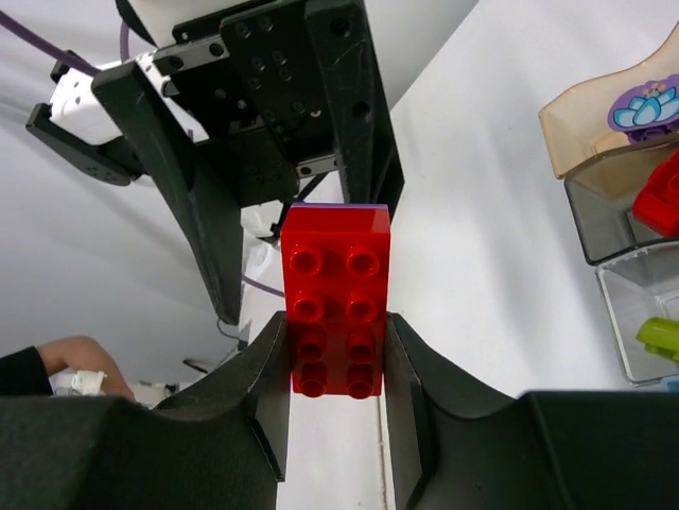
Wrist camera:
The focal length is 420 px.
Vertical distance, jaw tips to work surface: 26 cm.
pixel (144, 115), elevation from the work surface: 34 cm.
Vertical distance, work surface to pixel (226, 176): 30 cm.
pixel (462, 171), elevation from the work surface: 0 cm.
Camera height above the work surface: 33 cm.
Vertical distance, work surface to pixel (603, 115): 3 cm.
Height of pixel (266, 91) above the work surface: 30 cm.
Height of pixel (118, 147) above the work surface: 38 cm.
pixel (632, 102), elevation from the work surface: 4 cm.
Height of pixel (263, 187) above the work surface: 28 cm.
